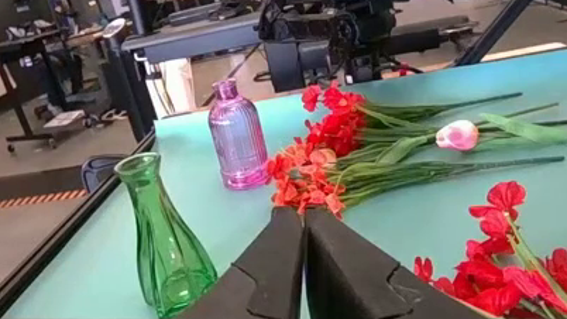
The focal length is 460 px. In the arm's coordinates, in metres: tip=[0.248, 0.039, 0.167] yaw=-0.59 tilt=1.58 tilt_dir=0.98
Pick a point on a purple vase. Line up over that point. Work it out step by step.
Purple vase: at (236, 129)
Going straight down, the gripper lands: below the image
Gap right in the image ≈ -0.063 m
Gap up in the image ≈ 0.414 m
Image right, in the arm's axes = (cos(yaw), sin(yaw)) = (cos(-0.59), sin(-0.59)) = (0.831, -0.556)
Image up, in the arm's axes = (-sin(yaw), cos(yaw)) = (0.556, 0.831)
Move = gap right · image right + gap up · image up = -0.063 · (0.831, -0.556) + 0.414 · (0.556, 0.831) = (0.178, 0.379) m
New position = tip + move = (0.248, 0.039) + (0.178, 0.379) = (0.426, 0.418) m
Distance to move = √(0.178² + 0.379²) = 0.419 m
Lined up before the move (within 0.02 m)? 0.419 ≥ 0.02, so no
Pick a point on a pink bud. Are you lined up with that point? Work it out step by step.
Pink bud: at (459, 134)
Going straight down, the gripper lands: below the image
Gap right in the image ≈ 0.174 m
Gap up in the image ≈ 0.368 m
Image right, in the arm's axes = (cos(yaw), sin(yaw)) = (cos(-0.59), sin(-0.59)) = (0.831, -0.556)
Image up, in the arm's axes = (-sin(yaw), cos(yaw)) = (0.556, 0.831)
Move = gap right · image right + gap up · image up = 0.174 · (0.831, -0.556) + 0.368 · (0.556, 0.831) = (0.349, 0.209) m
New position = tip + move = (0.248, 0.039) + (0.349, 0.209) = (0.597, 0.248) m
Distance to move = √(0.349² + 0.209²) = 0.407 m
Lined up (within 0.02 m)? 0.407 ≥ 0.02, so no
